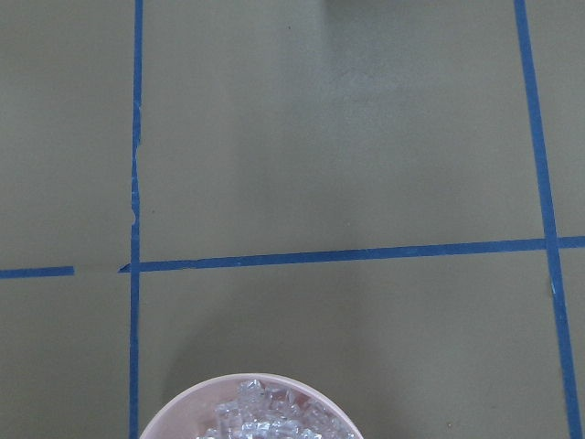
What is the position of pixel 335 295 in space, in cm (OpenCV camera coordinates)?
(4.1, 7.5, 40.7)

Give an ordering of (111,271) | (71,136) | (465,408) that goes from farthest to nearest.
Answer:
(71,136), (111,271), (465,408)

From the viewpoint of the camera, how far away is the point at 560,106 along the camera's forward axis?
392mm

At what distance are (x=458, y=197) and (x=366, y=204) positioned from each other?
0.086 metres

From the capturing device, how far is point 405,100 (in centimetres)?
41.9

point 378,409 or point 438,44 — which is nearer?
point 378,409

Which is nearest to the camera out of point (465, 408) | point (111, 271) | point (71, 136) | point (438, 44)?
point (465, 408)

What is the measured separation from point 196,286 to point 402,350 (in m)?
0.210

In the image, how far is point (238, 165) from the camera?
1.446 ft

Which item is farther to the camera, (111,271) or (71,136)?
(71,136)

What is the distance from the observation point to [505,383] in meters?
0.372

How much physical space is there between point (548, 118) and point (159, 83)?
398 mm

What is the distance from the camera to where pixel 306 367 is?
1.321 feet

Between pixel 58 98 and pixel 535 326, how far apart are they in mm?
555

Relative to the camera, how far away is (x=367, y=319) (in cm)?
39.9

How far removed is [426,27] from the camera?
42.5 cm

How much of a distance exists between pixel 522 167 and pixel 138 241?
1.275 feet

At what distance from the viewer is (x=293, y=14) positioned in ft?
1.482

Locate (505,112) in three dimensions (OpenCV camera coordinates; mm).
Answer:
(201, -101, 401)

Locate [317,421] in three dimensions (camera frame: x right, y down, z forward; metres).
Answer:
(0.020, 0.169, 0.352)

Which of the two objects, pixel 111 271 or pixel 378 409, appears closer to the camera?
pixel 378 409

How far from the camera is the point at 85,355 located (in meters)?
0.445

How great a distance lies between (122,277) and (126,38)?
272 mm
